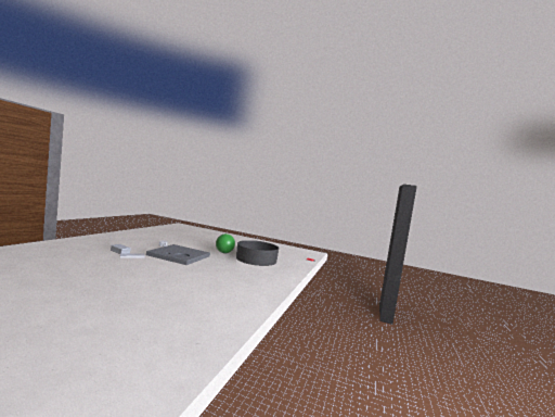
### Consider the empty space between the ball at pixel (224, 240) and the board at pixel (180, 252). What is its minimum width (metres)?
0.044 meters.

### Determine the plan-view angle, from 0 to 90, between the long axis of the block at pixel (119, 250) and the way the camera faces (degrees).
61 deg.

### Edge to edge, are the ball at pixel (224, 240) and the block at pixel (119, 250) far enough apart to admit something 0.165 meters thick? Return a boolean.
True

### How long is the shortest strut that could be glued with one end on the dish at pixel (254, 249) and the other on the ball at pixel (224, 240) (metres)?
0.015 meters.

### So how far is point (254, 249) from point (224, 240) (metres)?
0.120 meters.

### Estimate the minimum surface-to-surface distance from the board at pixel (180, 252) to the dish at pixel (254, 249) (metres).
0.084 meters.

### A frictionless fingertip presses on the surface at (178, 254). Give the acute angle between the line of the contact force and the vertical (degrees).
2 deg.

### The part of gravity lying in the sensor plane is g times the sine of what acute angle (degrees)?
85 deg.

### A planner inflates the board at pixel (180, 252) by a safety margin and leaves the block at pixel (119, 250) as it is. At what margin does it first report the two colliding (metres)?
0.045 meters.

